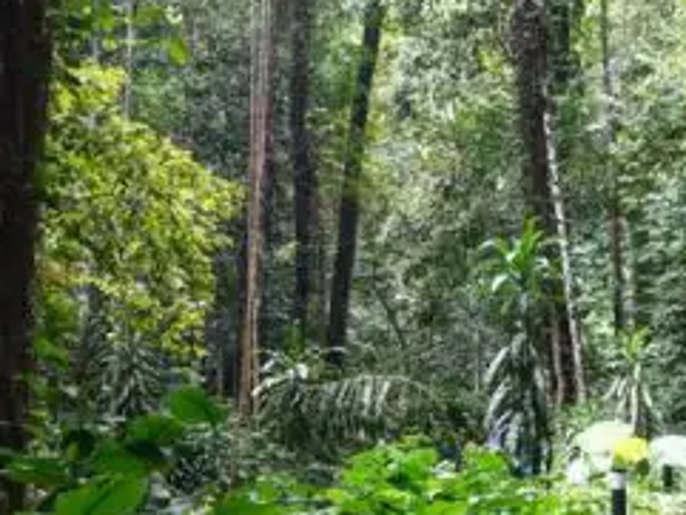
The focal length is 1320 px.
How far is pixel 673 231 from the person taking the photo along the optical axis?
3401 cm

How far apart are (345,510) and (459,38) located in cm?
1774

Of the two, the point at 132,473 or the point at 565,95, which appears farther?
the point at 565,95

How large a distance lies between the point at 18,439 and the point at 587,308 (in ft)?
90.8

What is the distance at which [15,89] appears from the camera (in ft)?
14.1

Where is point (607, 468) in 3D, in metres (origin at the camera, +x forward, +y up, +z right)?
(17.56, -2.78, 3.47)

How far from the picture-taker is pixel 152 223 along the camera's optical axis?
1122 centimetres

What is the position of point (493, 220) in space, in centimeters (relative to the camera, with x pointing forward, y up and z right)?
(2885, 78, 323)

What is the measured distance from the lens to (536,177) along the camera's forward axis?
76.8 ft

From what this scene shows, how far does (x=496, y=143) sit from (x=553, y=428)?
31.0 ft

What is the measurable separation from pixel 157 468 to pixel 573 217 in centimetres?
3077

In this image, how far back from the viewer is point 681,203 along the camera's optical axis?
33.6 metres

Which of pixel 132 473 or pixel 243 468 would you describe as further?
pixel 243 468

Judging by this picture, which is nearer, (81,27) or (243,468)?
(81,27)

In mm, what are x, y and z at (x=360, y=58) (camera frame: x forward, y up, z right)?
(30474, 4539, 363)

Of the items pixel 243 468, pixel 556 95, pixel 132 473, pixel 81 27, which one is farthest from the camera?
pixel 556 95

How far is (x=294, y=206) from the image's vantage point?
31.1m

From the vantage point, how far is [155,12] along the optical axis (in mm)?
6115

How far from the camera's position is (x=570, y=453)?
20401mm

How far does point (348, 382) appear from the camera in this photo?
69.5 feet

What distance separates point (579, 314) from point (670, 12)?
7.46m

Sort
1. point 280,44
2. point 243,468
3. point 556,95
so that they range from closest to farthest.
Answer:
1. point 243,468
2. point 556,95
3. point 280,44

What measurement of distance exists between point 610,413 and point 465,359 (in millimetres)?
9194
